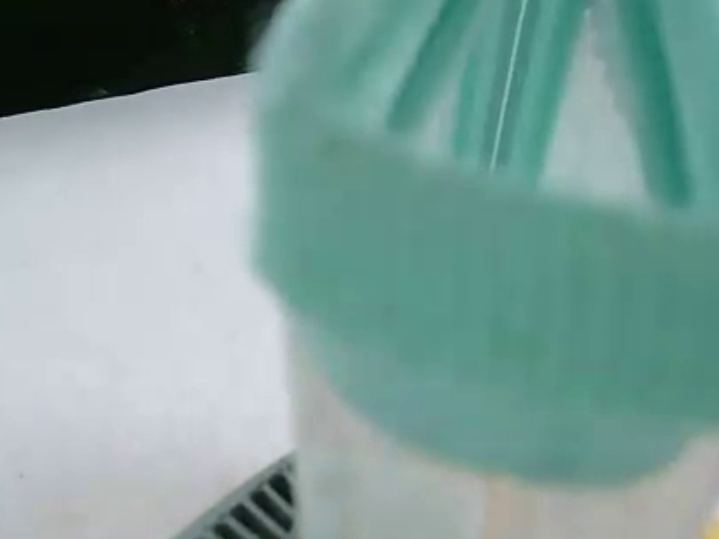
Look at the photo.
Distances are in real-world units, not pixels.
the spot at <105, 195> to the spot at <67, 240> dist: 1.4 in.
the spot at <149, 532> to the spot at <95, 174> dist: 8.3 in.
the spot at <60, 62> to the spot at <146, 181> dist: 9.5 in.
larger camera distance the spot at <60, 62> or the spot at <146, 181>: The spot at <60, 62>.
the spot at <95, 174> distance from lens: 16.2 in.
